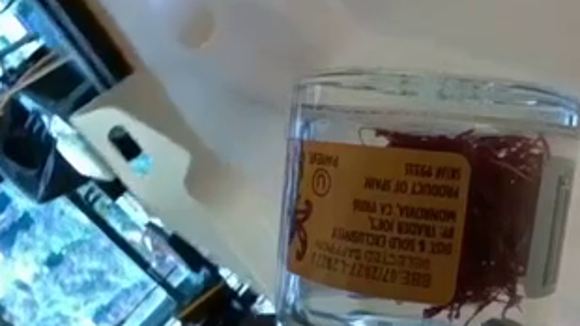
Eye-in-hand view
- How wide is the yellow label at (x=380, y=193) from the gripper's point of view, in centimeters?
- 2.1 centimeters.
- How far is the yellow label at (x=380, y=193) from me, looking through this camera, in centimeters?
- 7.1 centimeters.
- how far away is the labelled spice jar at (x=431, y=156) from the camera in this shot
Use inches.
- 2.7 inches.
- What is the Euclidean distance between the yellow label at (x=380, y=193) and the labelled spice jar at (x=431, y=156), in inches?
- 0.3 inches.
